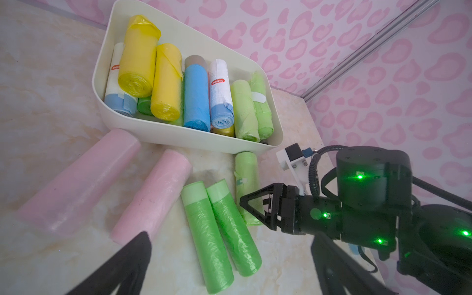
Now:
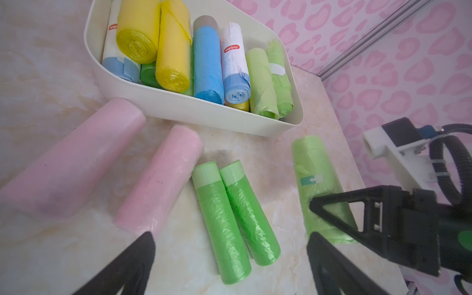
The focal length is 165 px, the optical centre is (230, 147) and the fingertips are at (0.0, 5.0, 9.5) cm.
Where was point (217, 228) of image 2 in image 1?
[202, 242]
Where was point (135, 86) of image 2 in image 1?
[133, 120]
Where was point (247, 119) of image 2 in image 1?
[230, 143]
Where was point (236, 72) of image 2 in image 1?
[221, 102]
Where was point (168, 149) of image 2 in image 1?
[160, 172]
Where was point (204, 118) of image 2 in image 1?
[192, 143]
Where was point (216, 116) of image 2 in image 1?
[203, 141]
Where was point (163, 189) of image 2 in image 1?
[154, 207]
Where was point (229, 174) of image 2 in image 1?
[215, 192]
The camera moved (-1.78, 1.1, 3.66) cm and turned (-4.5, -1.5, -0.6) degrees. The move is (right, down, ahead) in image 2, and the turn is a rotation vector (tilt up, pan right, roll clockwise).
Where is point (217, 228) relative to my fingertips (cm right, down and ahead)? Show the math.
Match in image 1: (202, 242)
Lens distortion: small
Corrected for the turn = (202, 242) rotated by (4.5, 1.5, 0.6) degrees = (207, 225)
Shift in x = 207 - 217 = -10 px
Pixels from centre = 207 - 230 = -23 px
Depth = (focal length × move right - pixels from centre × move ahead) / shift = (165 × (-1.78) - (-23) × 3.66) / (-10) = (-293.7 - (-84.18)) / (-10) = -209.52 / (-10) = 21.0 cm
Right of the camera ≈ -1.7 cm
Down from the camera ≈ 9.7 cm
Offset = (right, down, depth) - fingertips = (-1.7, 9.7, 21.0) - (0.0, 5.0, 9.5) = (-1.7, 4.7, 11.5) cm
If I closed now, would that point be between the fingertips? no
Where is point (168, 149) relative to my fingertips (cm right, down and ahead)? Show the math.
Match in image 1: (160, 172)
Lens distortion: small
Corrected for the turn = (160, 172) rotated by (4.5, 1.5, 0.6) degrees = (165, 158)
Shift in y = 158 - 149 = 9 px, too small to triangulate
Estimated depth ≈ 20.9 cm
Right of the camera = (x - centre x) × depth / focal length = (168 - 230) × 20.9 / 165 = -7.9 cm
Down from the camera = (y - centre y) × depth / focal length = (149 - 147) × 20.9 / 165 = 0.3 cm
Offset = (right, down, depth) - fingertips = (-7.9, 0.3, 20.9) - (0.0, 5.0, 9.5) = (-7.9, -4.7, 11.4) cm
If I closed now, would that point be between the fingertips? no
